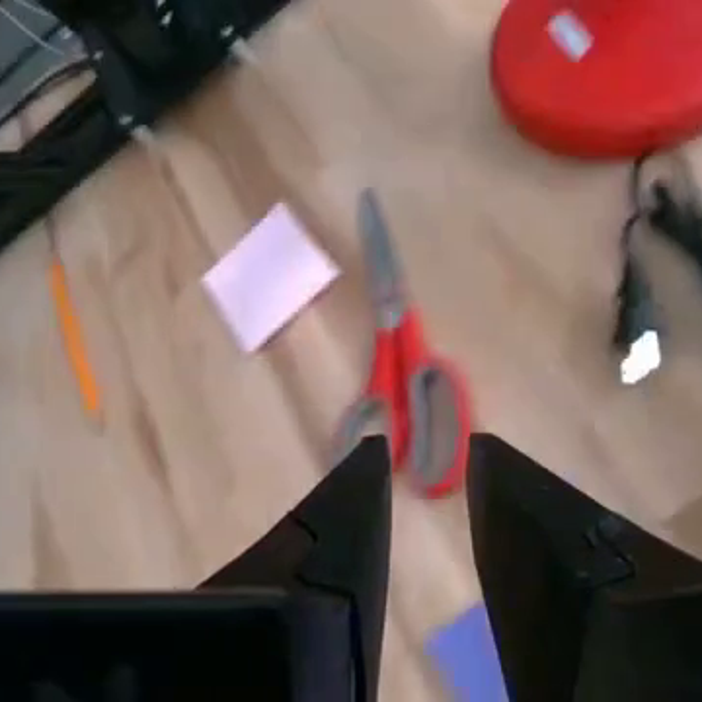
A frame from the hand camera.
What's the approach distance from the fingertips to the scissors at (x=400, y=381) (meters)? 0.217 meters
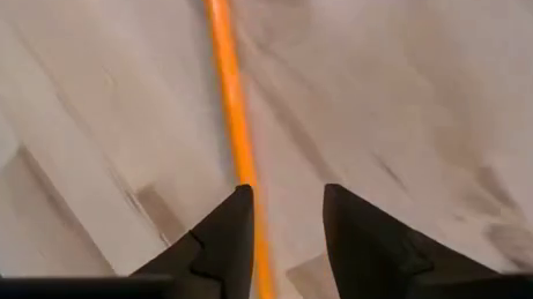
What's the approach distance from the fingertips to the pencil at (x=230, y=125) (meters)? 0.040 meters
